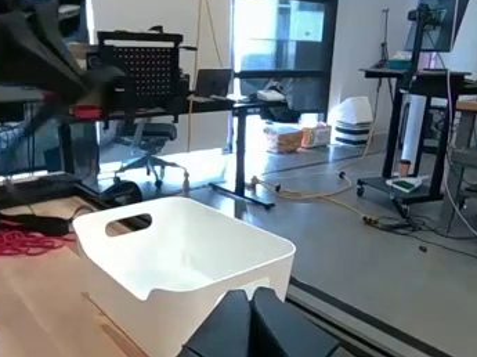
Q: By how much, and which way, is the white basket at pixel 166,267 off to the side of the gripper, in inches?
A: Around 2.5 inches left.
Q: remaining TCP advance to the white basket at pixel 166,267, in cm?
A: 37.6 centimetres.
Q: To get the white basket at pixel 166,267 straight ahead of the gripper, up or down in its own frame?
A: It's down in the gripper's frame.
